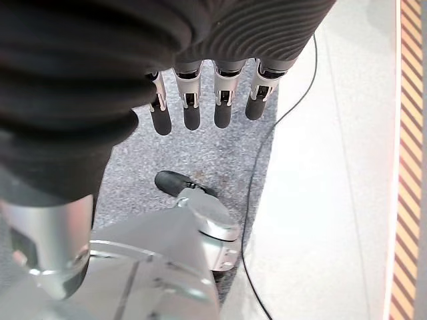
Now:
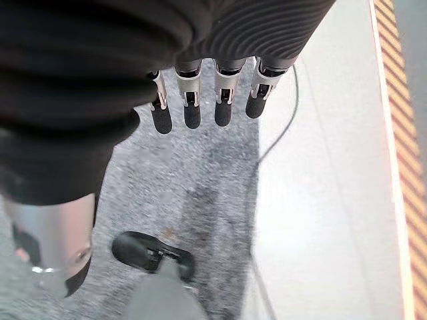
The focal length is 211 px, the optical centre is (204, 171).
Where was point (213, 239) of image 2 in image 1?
[232, 182]
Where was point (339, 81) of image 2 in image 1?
[356, 55]
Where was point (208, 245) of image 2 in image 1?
[228, 185]
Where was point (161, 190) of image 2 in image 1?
[193, 142]
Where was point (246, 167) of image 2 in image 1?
[264, 128]
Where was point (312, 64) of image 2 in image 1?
[333, 38]
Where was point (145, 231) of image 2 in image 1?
[180, 171]
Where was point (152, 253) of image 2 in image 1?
[188, 185]
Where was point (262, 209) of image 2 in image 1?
[274, 162]
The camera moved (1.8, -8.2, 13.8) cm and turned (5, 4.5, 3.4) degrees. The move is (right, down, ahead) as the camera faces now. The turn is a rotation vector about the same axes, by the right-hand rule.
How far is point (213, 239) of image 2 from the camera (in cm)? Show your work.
In image 1: (232, 182)
Lens distortion: small
Without the rotation = (232, 182) rotated by (-5, -4.5, -3.4) degrees = (217, 199)
Disparity in y = 199 − 239 = -40 px
Pixels from centre = 199 − 171 = 28 px
Depth = (focal length × move down − pixels from centre × move ahead) ÷ disparity = (211 × (-8.2) − 28 × 13.8) ÷ (-40) = (-1730.2 − 386.4) ÷ (-40) = -2116.6 ÷ (-40) = 52.9 cm
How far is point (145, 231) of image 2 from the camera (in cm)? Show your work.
In image 1: (180, 171)
Lens distortion: small
Without the rotation = (180, 171) rotated by (-5, -4.5, -3.4) degrees = (163, 192)
Disparity in y = 192 − 231 = -39 px
Pixels from centre = 192 − 171 = 21 px
Depth = (focal length × move down − pixels from centre × move ahead) ÷ disparity = (211 × (-8.2) − 21 × 13.8) ÷ (-39) = (-1730.2 − 289.8) ÷ (-39) = -2020 ÷ (-39) = 51.8 cm
